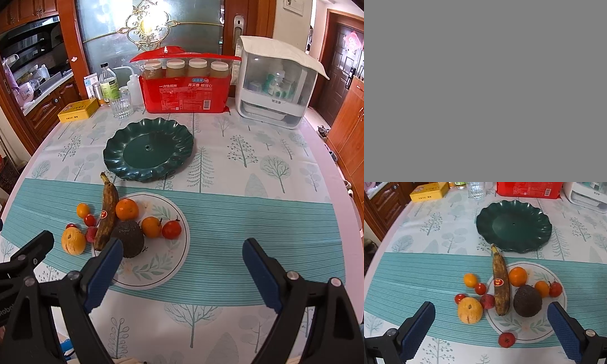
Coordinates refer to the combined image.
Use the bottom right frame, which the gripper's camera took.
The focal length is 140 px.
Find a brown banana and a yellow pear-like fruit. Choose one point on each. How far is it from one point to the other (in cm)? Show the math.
Brown banana: at (501, 285), depth ≈ 29.9 cm
Yellow pear-like fruit: at (470, 310), depth ≈ 25.7 cm
Difference across the image ≈ 7.6 cm
Depth difference = 29.9 - 25.7 = 4.2 cm
Distance = √(difference across the image² + depth difference²) = √(7.6² + 4.2²) = 8.7 cm
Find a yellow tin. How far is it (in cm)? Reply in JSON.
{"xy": [430, 191], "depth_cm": 54.3}
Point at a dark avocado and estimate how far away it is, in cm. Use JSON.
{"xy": [527, 301], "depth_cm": 25.7}
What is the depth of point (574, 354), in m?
0.061
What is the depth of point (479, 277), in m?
0.350
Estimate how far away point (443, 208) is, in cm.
52.5
